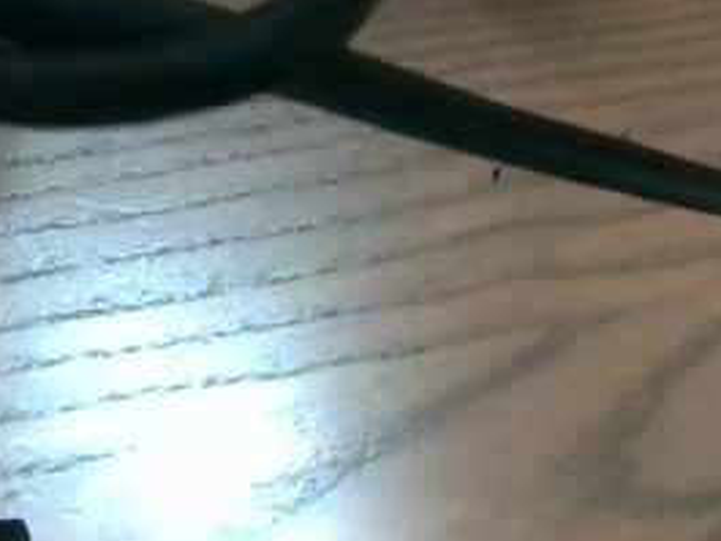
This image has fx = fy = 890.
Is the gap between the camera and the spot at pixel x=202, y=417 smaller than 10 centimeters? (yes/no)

no

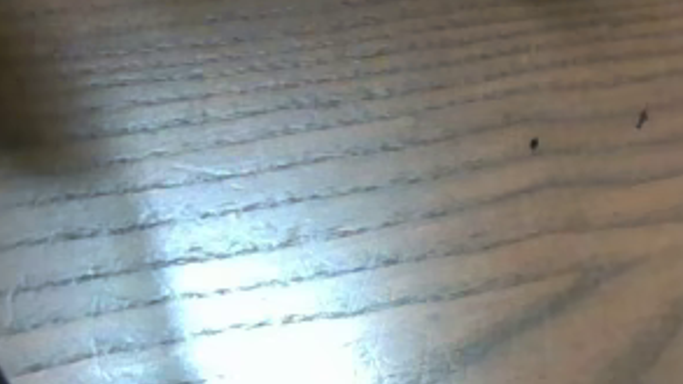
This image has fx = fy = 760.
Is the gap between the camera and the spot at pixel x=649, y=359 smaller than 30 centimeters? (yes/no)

yes

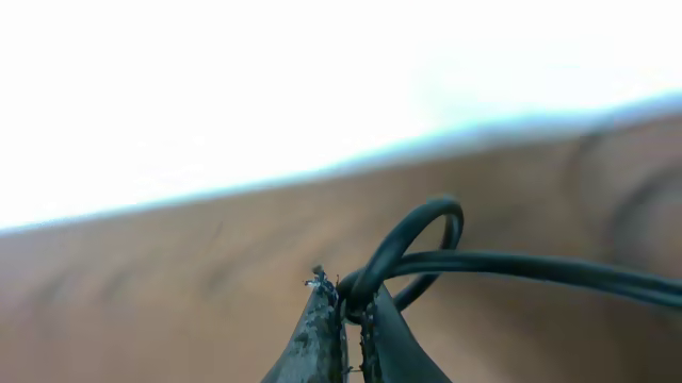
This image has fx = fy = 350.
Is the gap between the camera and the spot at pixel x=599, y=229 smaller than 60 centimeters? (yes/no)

yes

